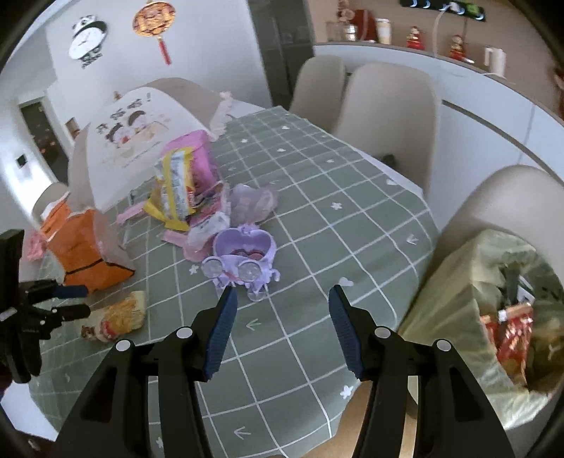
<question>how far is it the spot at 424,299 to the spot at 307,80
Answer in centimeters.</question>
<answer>117.8 cm</answer>
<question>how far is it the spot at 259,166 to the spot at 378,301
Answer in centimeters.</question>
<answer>28.9 cm</answer>
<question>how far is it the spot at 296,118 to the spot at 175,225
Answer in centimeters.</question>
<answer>39.2 cm</answer>
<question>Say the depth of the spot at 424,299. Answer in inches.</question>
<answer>7.4 in</answer>
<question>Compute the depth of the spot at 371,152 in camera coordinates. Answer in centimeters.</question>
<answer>82.4 cm</answer>
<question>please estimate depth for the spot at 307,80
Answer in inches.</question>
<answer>37.2 in</answer>
